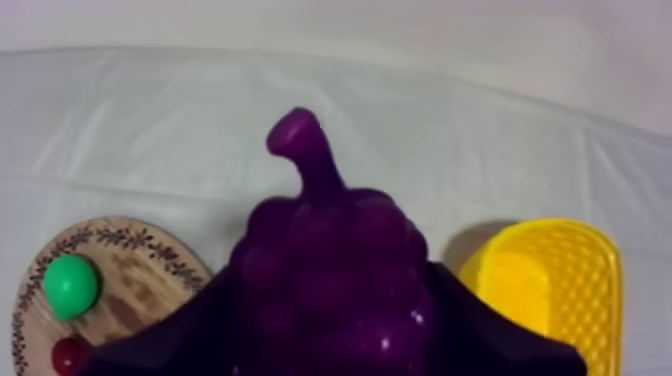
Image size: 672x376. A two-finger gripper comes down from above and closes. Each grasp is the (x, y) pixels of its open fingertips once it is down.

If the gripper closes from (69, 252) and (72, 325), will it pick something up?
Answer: Yes

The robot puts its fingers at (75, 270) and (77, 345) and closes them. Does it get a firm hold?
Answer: No

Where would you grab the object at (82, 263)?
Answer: [[73, 329], [77, 248]]

